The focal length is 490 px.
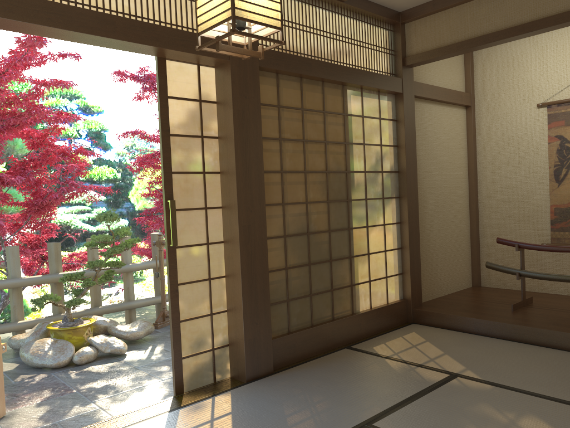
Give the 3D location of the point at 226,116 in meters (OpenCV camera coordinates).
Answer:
(-0.41, -0.68, 3.44)

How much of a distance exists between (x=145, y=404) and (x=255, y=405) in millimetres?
878

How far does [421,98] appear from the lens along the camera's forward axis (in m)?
5.09

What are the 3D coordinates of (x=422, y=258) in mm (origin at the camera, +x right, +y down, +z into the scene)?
(1411, 461, 5076)

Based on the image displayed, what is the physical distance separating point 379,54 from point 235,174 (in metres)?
2.13

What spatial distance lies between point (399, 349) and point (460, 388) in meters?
0.87

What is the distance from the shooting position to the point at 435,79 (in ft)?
17.3

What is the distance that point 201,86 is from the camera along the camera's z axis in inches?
136

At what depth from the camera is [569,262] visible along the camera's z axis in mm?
5063

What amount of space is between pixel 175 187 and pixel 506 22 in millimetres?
3014

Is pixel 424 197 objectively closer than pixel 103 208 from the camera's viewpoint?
Yes

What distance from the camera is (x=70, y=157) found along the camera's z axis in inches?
245

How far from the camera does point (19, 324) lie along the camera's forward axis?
193 inches

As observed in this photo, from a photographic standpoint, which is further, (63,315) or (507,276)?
(507,276)

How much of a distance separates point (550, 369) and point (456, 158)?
2.74m

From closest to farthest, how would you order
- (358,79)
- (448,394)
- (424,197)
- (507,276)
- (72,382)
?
(448,394) → (72,382) → (358,79) → (424,197) → (507,276)

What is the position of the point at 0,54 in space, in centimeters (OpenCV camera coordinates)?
(-469, -262, 815)

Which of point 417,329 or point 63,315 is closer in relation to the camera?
point 417,329

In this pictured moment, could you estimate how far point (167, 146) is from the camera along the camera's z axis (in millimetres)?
3257

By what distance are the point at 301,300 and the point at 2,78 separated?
3349mm

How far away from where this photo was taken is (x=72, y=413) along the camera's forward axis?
3.31m

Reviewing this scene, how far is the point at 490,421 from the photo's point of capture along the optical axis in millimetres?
2687

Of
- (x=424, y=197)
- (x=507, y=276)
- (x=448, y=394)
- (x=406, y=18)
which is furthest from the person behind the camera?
(x=507, y=276)
